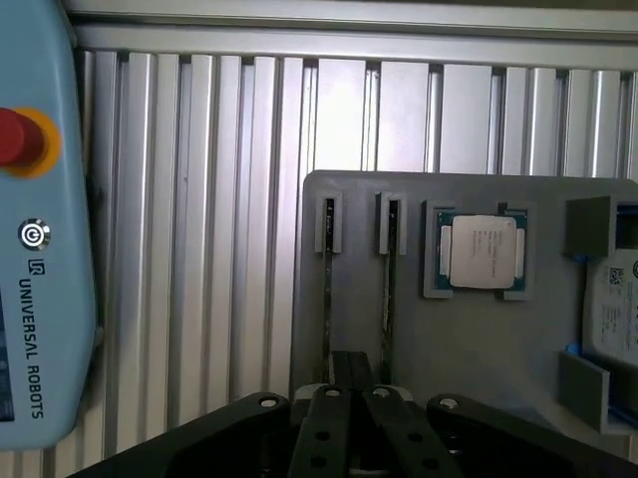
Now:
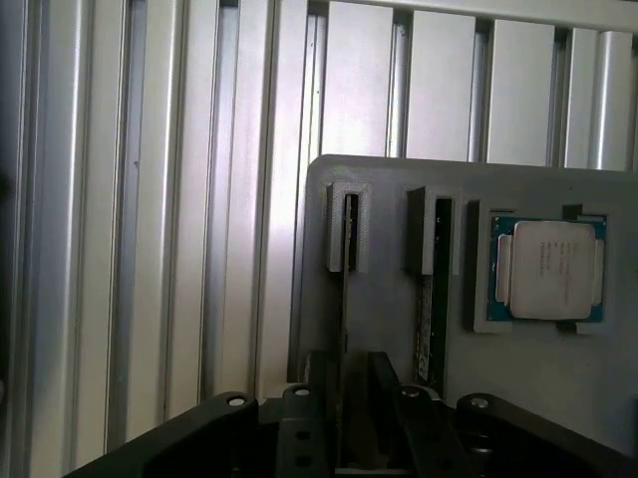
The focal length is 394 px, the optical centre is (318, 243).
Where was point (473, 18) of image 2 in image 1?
[426, 64]
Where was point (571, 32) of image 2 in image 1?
[506, 70]
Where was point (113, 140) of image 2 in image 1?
[169, 164]
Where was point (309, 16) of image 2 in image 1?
[305, 68]
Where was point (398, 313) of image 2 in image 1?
[369, 283]
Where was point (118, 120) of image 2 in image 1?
[172, 150]
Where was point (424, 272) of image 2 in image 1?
[381, 252]
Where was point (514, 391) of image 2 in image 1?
[459, 343]
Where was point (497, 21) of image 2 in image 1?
[446, 65]
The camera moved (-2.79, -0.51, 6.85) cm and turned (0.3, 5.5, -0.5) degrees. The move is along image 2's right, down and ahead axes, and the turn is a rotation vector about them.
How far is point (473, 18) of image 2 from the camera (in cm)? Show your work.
Match in image 1: (426, 64)
Lens distortion: small
Without the rotation = (426, 64) rotated by (-0.3, -5.5, 0.5) degrees = (388, 71)
Disparity in x = 388 - 473 = -85 px
Pixels from centre = 388 - 318 = 70 px
Depth = (focal length * move right - pixels from centre * move ahead) / disparity = (394 * (-2.79) - 70 * 6.85) / (-85) = (-1099.26 - 479.5) / (-85) = -1578.76 / (-85) = 18.6 cm
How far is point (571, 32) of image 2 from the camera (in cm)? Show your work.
Match in image 1: (506, 70)
Lens distortion: small
Without the rotation = (506, 70) rotated by (-0.3, -5.5, 0.5) degrees = (463, 81)
Disparity in x = 463 - 571 = -108 px
Pixels from centre = 463 - 318 = 145 px
Depth = (focal length * move right - pixels from centre * move ahead) / disparity = (394 * (-2.79) - 145 * 6.85) / (-108) = (-1099.26 - 993.25) / (-108) = -2092.51 / (-108) = 19.4 cm
